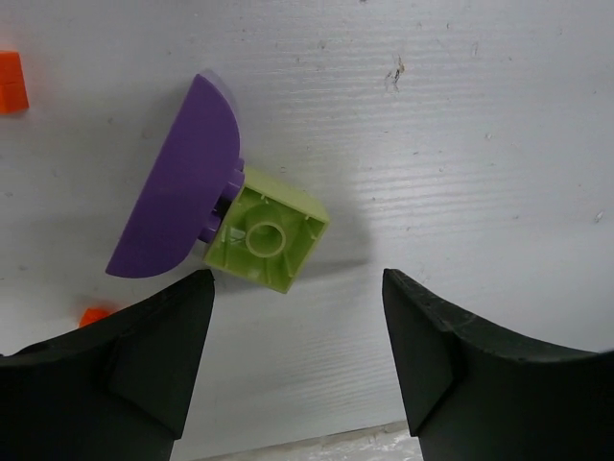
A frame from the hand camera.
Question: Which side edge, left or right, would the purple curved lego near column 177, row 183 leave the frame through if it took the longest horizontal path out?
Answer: Right.

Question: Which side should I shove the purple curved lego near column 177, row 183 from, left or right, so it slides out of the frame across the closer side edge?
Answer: Right.

